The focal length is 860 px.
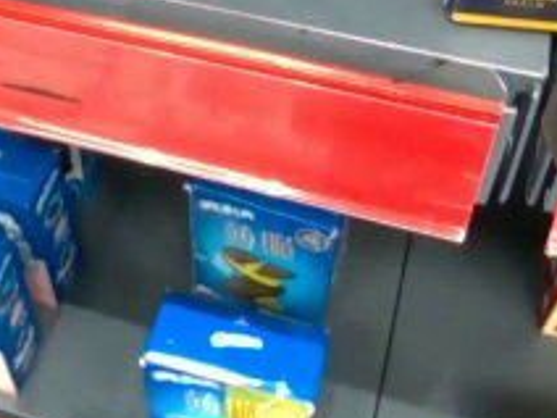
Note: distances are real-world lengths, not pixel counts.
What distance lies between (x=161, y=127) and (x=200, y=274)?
0.342 metres

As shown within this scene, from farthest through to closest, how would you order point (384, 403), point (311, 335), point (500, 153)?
point (384, 403) > point (311, 335) > point (500, 153)

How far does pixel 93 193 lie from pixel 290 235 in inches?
7.42

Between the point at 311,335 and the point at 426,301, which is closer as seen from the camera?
the point at 311,335

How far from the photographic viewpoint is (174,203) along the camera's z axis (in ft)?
2.146

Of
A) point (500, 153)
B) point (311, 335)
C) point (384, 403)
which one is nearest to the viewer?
point (500, 153)

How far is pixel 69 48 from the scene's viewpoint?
23.8 cm

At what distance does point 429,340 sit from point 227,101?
42.4cm

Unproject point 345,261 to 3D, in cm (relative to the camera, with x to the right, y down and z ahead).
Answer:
(4.7, 3.7, 65.7)

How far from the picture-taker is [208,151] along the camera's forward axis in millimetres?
244

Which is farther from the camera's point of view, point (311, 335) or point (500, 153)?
point (311, 335)

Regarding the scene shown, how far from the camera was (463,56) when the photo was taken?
0.229m

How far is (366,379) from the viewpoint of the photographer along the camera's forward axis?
0.609 metres

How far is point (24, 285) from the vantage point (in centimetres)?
54.4

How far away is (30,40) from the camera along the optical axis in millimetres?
239

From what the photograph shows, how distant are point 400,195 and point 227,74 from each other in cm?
5.7

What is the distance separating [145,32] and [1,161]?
311 mm

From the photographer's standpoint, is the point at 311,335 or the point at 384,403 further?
the point at 384,403

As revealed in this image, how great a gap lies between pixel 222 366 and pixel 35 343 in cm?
16.9

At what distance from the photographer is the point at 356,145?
23.4 centimetres

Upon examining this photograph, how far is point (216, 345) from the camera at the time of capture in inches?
19.02

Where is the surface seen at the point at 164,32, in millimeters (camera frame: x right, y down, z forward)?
(-31, -48, 233)

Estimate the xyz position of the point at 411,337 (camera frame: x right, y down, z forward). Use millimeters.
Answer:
(89, 87, 626)
